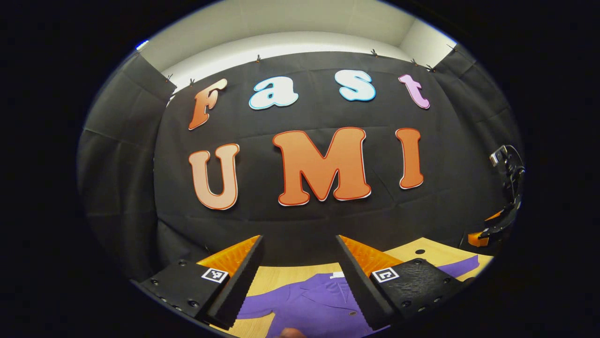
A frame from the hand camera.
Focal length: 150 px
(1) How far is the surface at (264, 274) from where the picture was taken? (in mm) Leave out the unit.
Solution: 568
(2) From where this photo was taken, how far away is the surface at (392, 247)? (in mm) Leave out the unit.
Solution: 626
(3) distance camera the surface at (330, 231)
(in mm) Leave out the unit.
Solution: 617
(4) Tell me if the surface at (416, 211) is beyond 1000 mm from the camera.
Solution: No.
